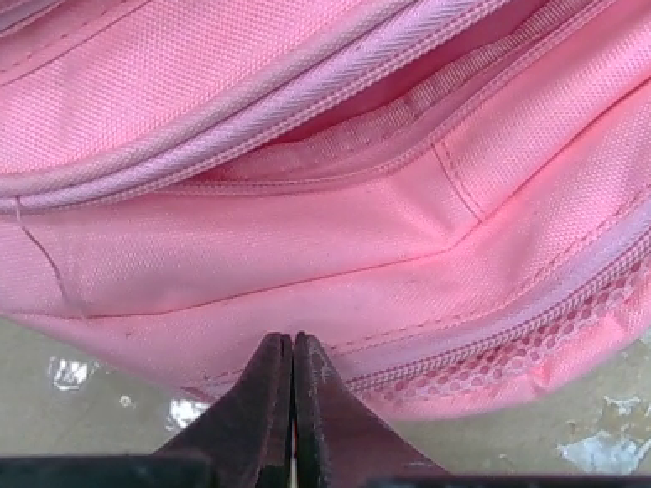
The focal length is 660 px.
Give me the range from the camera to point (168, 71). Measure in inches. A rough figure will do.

Looks like 5 inches.

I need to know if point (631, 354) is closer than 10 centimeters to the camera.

nope

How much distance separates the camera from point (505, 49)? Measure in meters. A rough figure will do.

Estimated at 0.16 meters.

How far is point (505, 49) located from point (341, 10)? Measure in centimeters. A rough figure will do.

That's roughly 6 centimeters.

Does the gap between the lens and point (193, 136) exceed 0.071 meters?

yep

